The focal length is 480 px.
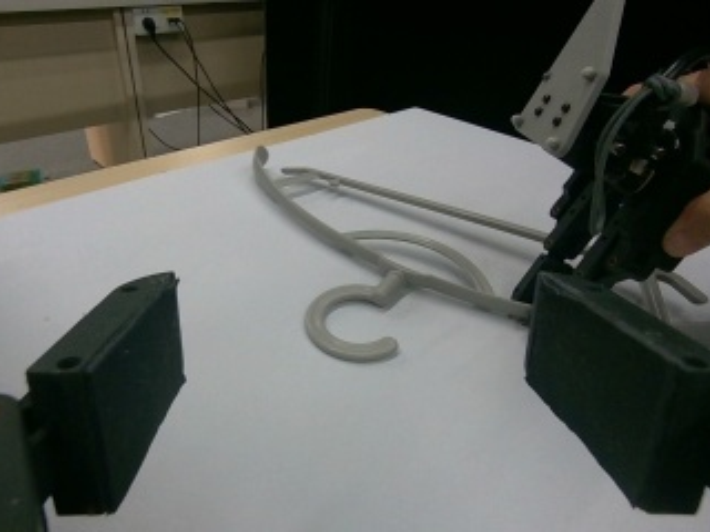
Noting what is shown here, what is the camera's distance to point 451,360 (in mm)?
286

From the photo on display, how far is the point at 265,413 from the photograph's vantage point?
0.241m

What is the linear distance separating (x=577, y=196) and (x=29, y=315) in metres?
0.347

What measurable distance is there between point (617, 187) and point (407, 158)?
30.2cm

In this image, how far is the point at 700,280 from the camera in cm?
37.7

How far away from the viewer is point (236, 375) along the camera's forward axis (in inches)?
10.24

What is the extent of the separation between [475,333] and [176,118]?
6.046 ft

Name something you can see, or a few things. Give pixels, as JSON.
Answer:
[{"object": "hanger", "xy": [369, 289]}]

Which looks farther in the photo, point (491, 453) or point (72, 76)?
point (72, 76)

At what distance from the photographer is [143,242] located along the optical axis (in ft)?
1.184

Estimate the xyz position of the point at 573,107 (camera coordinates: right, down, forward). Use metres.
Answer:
(0.109, -0.080, 0.249)

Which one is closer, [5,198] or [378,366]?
[378,366]

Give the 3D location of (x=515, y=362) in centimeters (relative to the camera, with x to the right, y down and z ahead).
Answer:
(9.3, 5.6, 28.9)

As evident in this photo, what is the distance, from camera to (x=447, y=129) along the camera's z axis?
2.109 feet

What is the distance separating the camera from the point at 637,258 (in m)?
0.258

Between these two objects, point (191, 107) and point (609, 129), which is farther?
point (191, 107)

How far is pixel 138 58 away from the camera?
151.6 cm

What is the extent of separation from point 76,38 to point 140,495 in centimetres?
160.5
